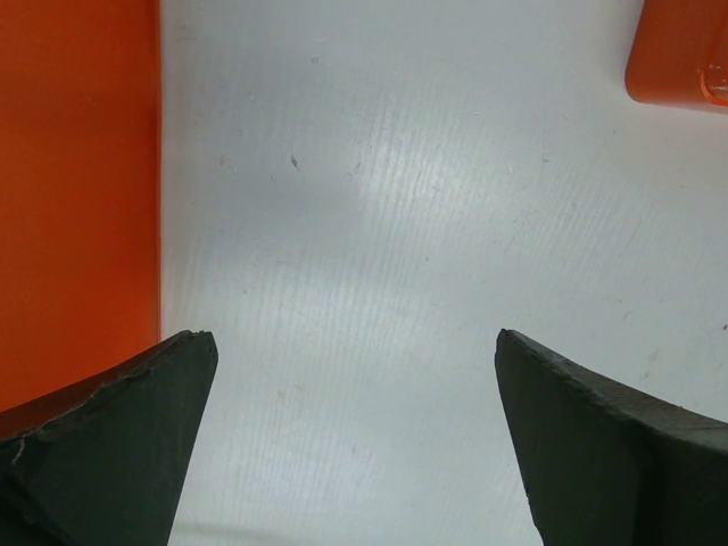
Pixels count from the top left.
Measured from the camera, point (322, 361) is twenty-eight centimetres away.
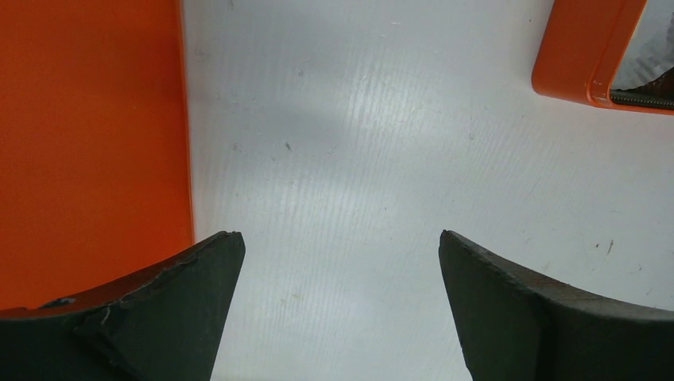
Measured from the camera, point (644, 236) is thirty-two centimetres away.
